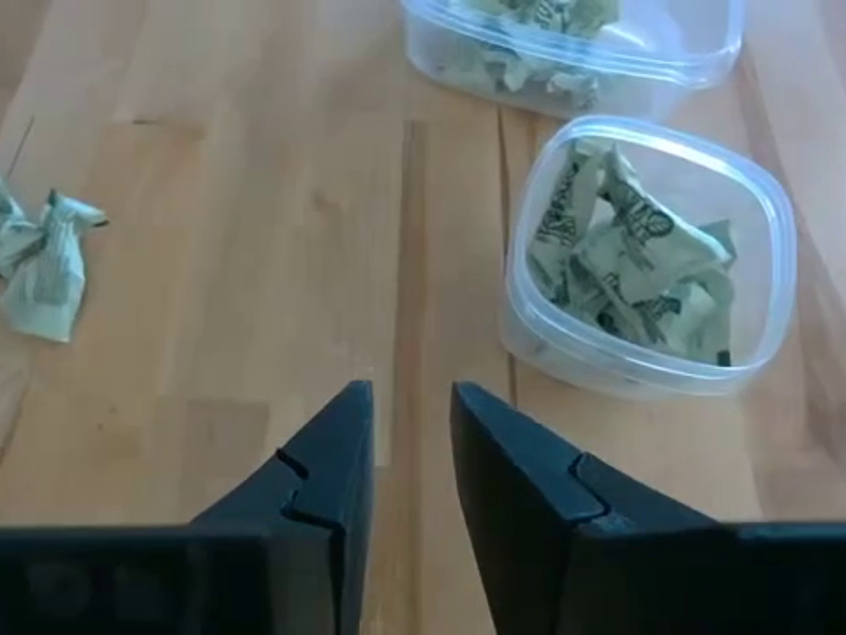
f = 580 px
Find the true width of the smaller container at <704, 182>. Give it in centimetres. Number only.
8.5
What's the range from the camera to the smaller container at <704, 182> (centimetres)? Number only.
19.0
